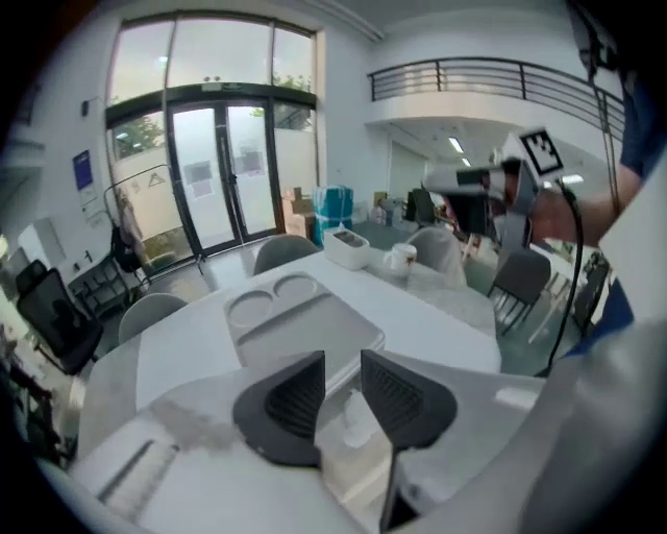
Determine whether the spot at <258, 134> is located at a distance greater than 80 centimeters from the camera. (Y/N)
Y
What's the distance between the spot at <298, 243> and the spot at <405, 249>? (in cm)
46.5 centimeters
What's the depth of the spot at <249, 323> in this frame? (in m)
0.234 meters
